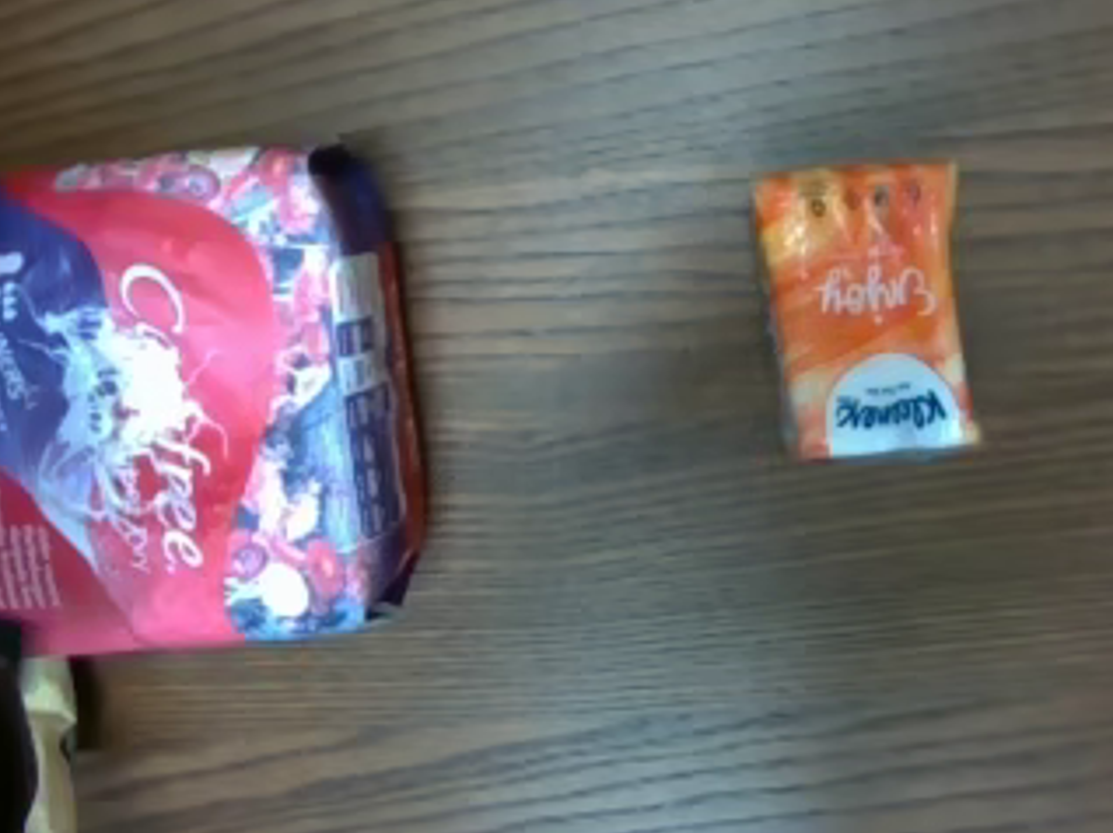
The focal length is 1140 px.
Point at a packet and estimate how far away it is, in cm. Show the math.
Pixel: (855, 222)
Opposite edges: (851, 164), (878, 453)
Apparent size = √((878 − 851)² + (453 − 164)²) = 290 px
True size ≈ 7.4 cm
Depth = focal length × true size / apparent size = 1140 × 7.4 / 290 = 29.1 cm
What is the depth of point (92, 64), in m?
0.34
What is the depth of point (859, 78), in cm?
31.1
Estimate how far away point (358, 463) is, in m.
0.29
